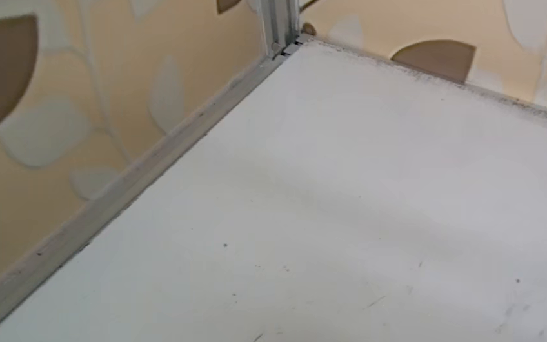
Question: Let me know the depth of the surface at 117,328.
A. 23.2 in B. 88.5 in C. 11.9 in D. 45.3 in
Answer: C

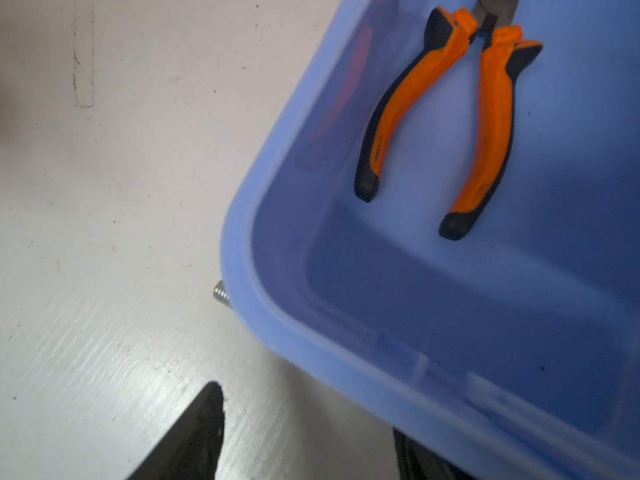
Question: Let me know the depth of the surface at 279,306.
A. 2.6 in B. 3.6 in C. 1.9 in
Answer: A

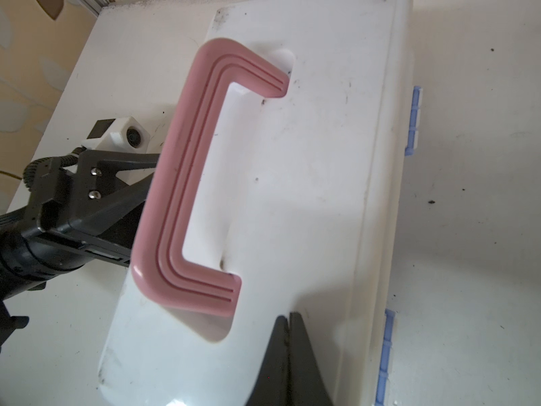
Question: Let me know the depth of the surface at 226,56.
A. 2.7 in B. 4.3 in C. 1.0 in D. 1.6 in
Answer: B

